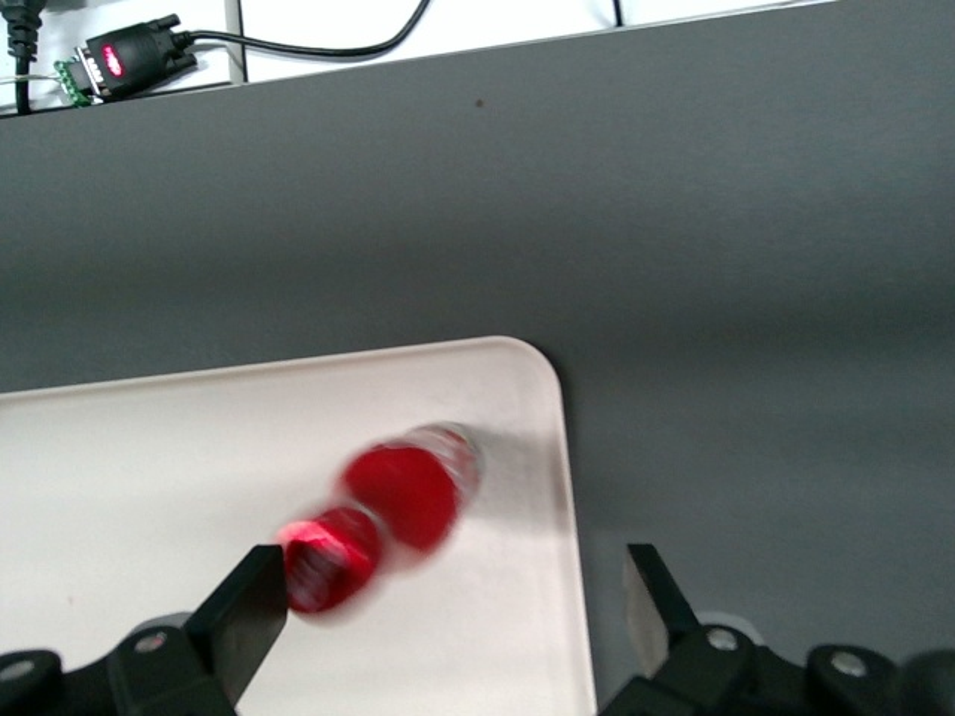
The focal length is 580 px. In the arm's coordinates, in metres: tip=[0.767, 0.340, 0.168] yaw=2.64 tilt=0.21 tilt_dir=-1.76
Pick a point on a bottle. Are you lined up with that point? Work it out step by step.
Bottle: at (402, 495)
Spot straight below the gripper: (490, 474)
Gap right in the image ≈ -0.022 m
Gap up in the image ≈ 0.009 m, after correcting for the viewing angle (in raw pixels, the point is below the landing spot)
Image right, in the arm's axes = (cos(yaw), sin(yaw)) = (cos(2.64), sin(2.64)) = (-0.877, 0.481)
Image up, in the arm's axes = (-sin(yaw), cos(yaw)) = (-0.481, -0.877)
Move = gap right · image right + gap up · image up = -0.022 · (-0.877, 0.481) + 0.009 · (-0.481, -0.877) = (0.015, -0.018) m
Target = tip + move = (0.767, 0.340) + (0.015, -0.018) = (0.782, 0.322) m
Length of the move = √(0.015² + (-0.018)²) = 0.023 m
Lined up (within 0.02 m)? 0.023 ≥ 0.02, so no
